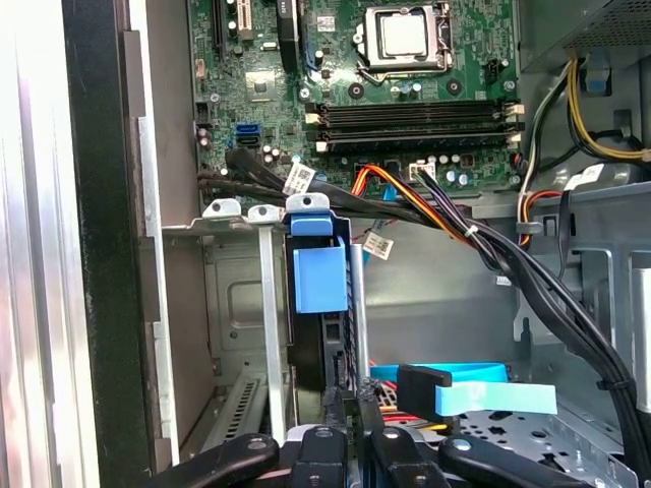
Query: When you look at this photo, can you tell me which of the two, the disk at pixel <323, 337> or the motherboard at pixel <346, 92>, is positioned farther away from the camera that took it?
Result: My answer is the motherboard.
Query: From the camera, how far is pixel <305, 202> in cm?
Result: 16.2 cm, roughly.
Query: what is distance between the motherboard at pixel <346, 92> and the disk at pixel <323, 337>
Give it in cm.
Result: About 20.4 cm apart.
